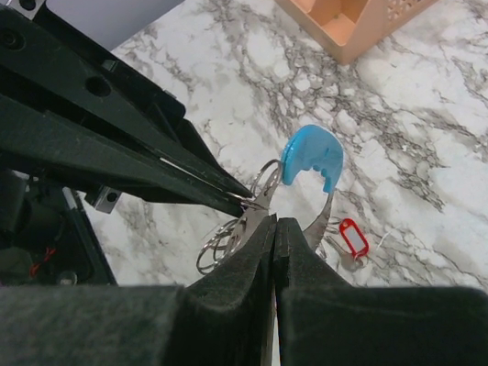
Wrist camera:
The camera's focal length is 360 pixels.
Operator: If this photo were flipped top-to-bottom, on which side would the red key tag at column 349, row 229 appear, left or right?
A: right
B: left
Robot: A: right
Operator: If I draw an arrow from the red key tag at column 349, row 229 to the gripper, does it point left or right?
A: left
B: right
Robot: A: left
